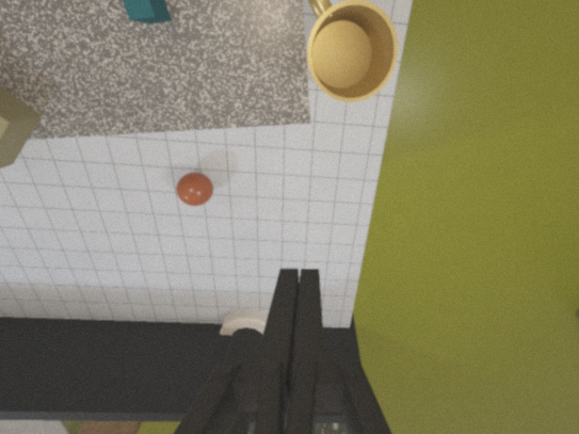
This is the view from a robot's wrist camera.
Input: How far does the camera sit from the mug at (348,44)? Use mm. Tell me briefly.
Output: Somewhere near 265 millimeters.
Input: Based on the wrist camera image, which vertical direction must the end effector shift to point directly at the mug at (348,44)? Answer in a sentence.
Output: Shift up, then it points at the mug at (348,44).
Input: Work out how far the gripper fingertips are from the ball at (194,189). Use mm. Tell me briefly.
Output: Close to 209 millimeters.
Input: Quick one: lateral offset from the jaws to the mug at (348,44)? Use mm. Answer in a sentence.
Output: I'd say 38 millimeters right.
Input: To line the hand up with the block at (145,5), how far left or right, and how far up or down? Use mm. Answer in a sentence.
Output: Move 136 millimeters left and 139 millimeters up to align with the block at (145,5).
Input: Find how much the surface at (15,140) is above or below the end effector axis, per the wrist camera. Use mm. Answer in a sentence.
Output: That's 22 millimeters up, gripper frame.
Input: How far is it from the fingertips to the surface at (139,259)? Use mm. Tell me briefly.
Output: Estimated at 351 millimeters.
